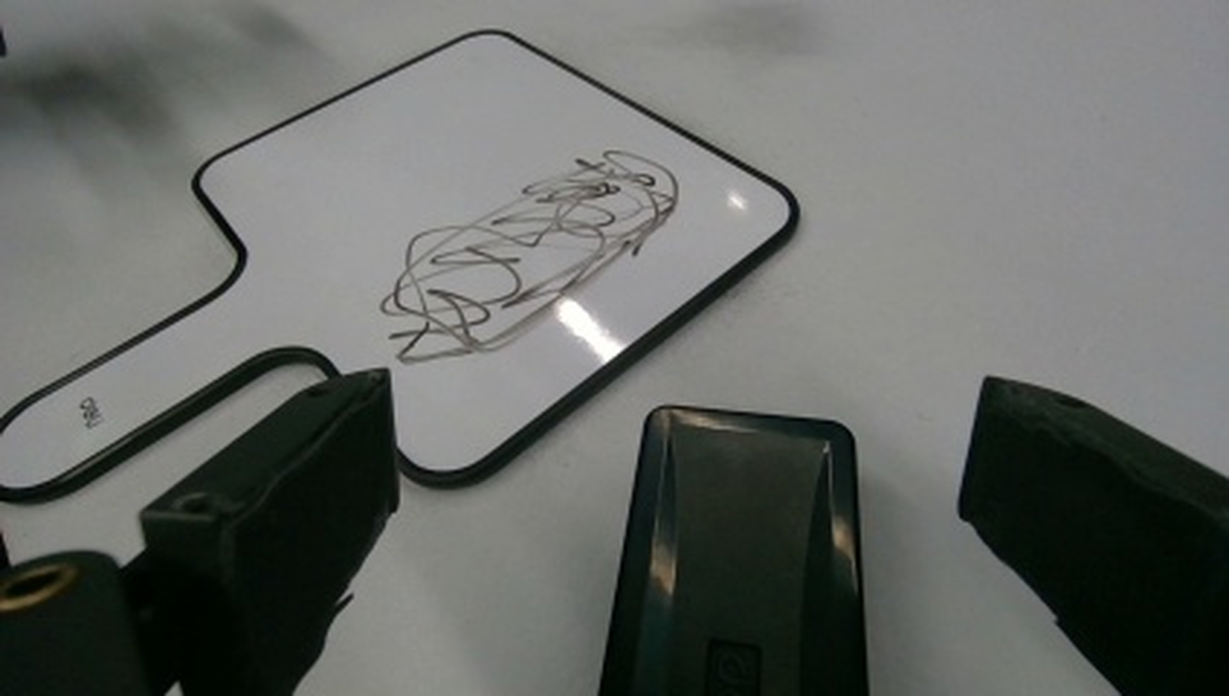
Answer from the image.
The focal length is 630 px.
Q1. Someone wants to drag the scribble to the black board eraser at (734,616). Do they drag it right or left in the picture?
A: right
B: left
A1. A

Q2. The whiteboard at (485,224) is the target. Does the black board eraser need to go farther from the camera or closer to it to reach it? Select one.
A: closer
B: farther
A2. B

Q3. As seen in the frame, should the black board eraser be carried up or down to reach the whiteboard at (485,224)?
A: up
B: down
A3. A

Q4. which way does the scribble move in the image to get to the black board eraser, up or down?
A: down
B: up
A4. A

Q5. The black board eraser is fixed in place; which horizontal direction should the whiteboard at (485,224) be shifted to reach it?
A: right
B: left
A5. A

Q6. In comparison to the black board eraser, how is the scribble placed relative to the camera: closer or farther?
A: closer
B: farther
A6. B

